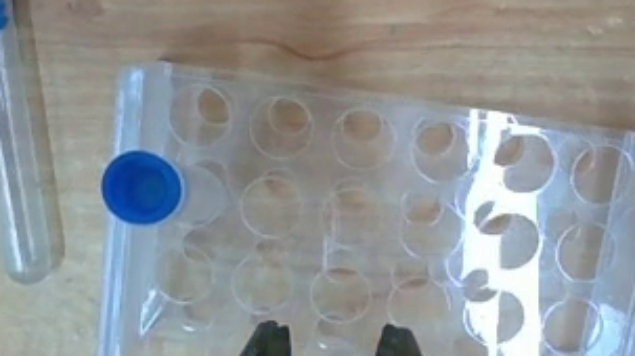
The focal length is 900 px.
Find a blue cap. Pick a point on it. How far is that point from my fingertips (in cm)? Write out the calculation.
Where the fingertips would meet: pixel (343, 350), depth ≈ 14.9 cm
Blue cap: pixel (143, 185), depth ≈ 15.8 cm
Forward = object depth - fingertip depth = 15.8 - 14.9 = 0.9 cm
Right of the fingertips ≈ -3.6 cm
Down from the fingertips ≈ -2.8 cm
Straight-line distance = √(forward² + right² + down²) = √(0.9² + (-3.6)² + (-2.8)²) = 4.6 cm
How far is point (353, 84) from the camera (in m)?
0.238
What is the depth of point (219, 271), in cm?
24.8
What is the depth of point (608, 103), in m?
0.240
